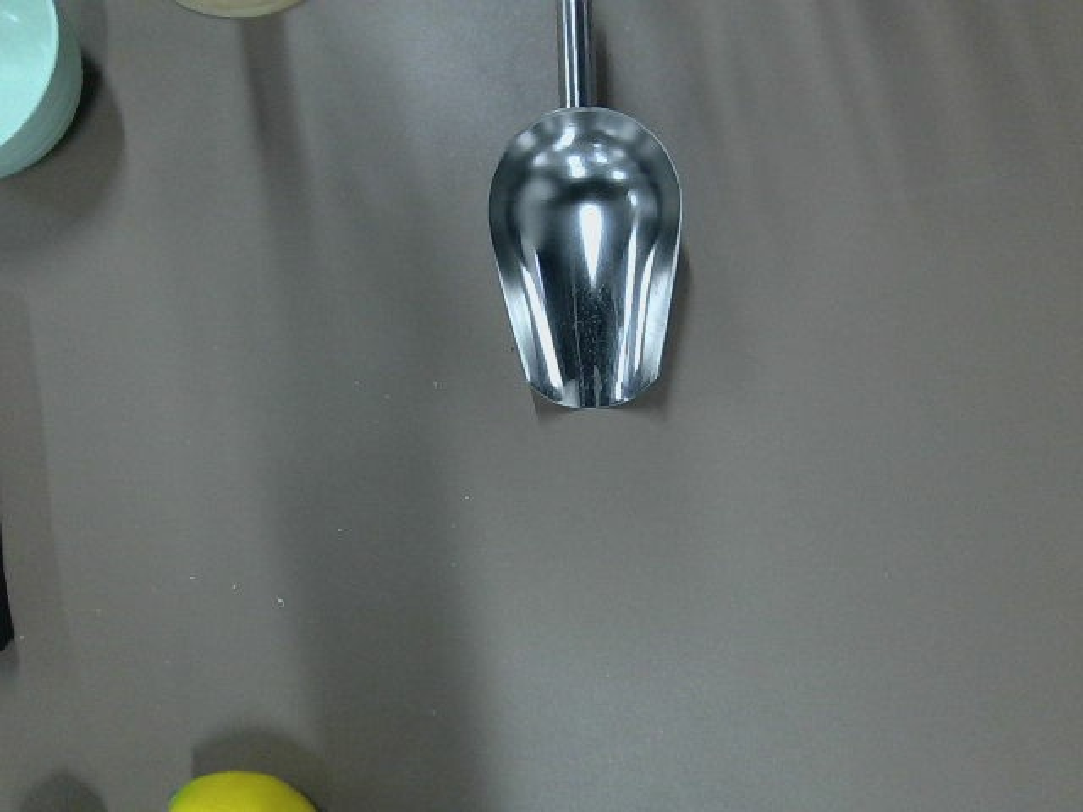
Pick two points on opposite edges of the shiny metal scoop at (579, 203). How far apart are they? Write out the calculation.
Actual size ≈ 9.4 cm
Opposite edges: (489, 203), (679, 203)
Size in pixels = 679 − 489 = 190 px
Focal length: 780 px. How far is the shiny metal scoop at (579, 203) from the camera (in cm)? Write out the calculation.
Depth = focal length × actual size ÷ size in pixels = 780 × 9.4 ÷ 190 = 38.6 cm
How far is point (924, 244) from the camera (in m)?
0.41
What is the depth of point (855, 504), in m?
0.40
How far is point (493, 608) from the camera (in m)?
0.41
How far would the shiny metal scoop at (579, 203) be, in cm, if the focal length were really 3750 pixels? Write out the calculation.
Depth = focal length × actual size ÷ size in pixels = 3750 × 9.4 ÷ 190 = 185.5 cm
